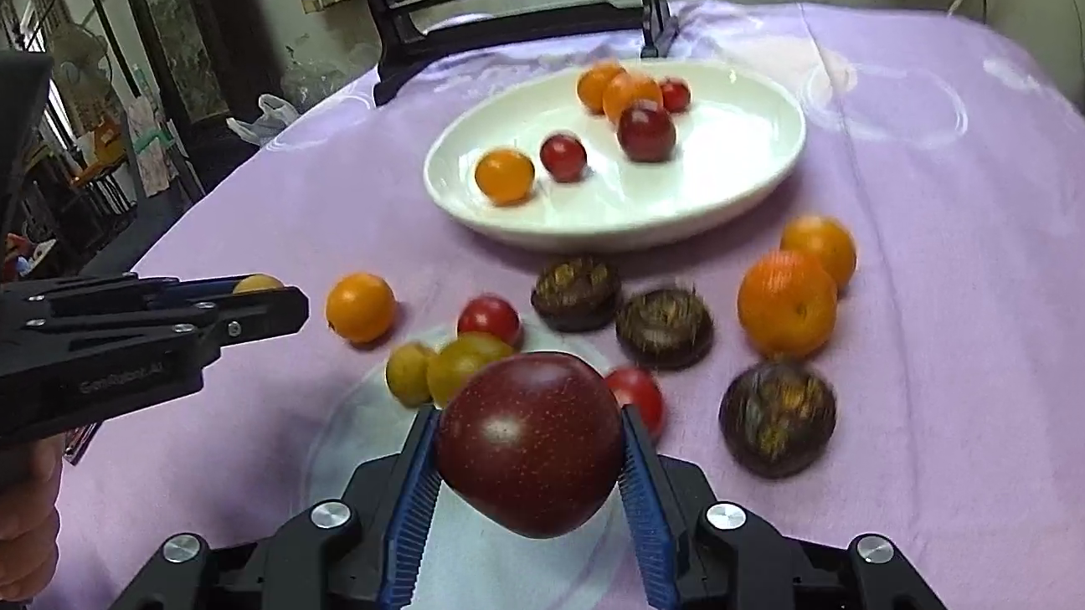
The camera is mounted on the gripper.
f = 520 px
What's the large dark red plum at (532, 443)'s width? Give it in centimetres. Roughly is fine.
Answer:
4 centimetres
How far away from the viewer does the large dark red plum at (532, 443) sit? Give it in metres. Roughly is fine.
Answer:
0.10 metres
